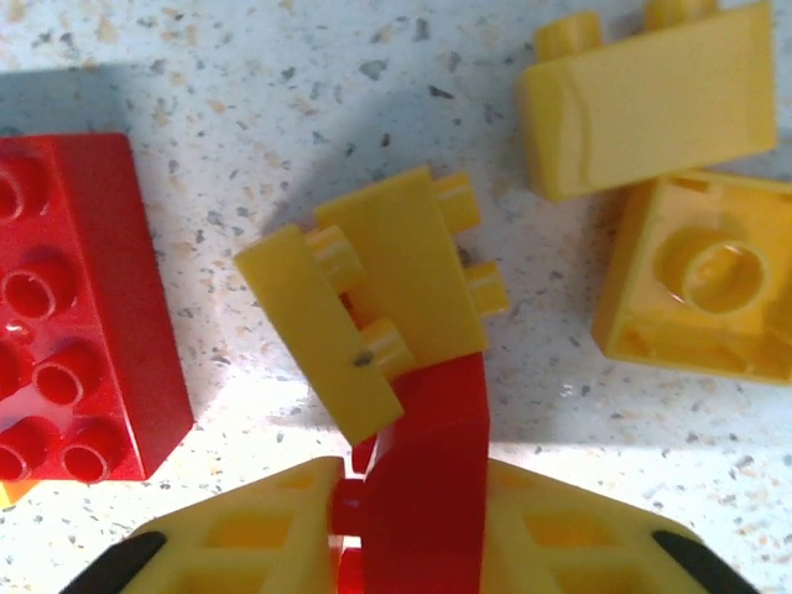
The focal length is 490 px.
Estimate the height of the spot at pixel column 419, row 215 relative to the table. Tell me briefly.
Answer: Its height is 0.6 inches.
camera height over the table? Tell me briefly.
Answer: The camera is at 3.5 inches.
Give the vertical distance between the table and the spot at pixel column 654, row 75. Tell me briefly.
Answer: Its height is 0.6 inches.
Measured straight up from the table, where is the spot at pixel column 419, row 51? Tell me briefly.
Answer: Its height is 0.0 inches.
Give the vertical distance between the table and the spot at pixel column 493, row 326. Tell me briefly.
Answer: It's 0.0 inches up.
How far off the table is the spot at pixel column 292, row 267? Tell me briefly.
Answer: Its height is 1.2 inches.
